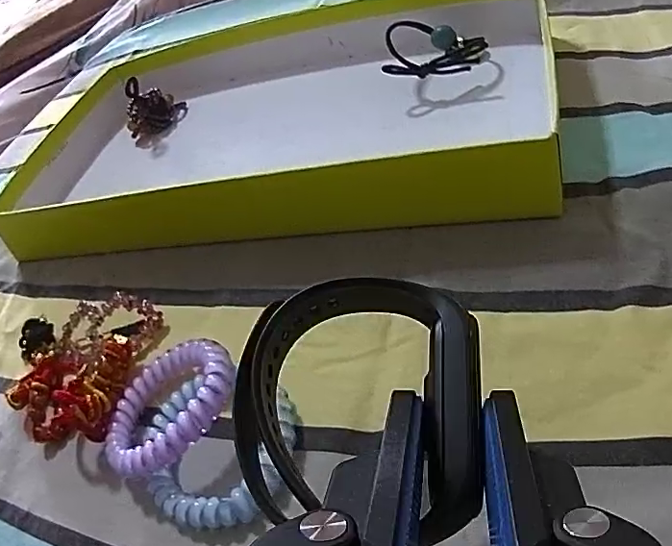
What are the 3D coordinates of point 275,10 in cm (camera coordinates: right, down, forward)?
(-5.2, -19.7, 41.8)

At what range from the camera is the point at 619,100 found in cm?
22.8

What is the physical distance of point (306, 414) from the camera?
176 millimetres

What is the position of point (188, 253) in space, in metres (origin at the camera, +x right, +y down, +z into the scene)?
(-0.063, -0.008, 0.247)

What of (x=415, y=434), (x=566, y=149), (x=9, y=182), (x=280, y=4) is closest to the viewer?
(x=415, y=434)

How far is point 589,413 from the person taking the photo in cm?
14.5

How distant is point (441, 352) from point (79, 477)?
5.61 inches

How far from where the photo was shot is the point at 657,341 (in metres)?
0.151

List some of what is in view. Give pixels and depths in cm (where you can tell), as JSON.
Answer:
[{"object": "black wristband", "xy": [354, 367], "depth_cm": 18.2}, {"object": "black hair tie", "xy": [435, 49]}]

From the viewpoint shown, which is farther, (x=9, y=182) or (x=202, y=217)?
(x=9, y=182)

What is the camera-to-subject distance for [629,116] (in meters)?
0.218

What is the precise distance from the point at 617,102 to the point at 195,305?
0.195m

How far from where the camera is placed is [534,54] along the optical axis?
0.270m

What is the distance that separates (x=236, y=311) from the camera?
216mm

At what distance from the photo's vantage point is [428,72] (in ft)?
0.919

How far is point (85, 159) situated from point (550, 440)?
316 mm

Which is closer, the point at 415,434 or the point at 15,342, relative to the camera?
the point at 415,434

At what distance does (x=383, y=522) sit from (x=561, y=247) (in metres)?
0.134
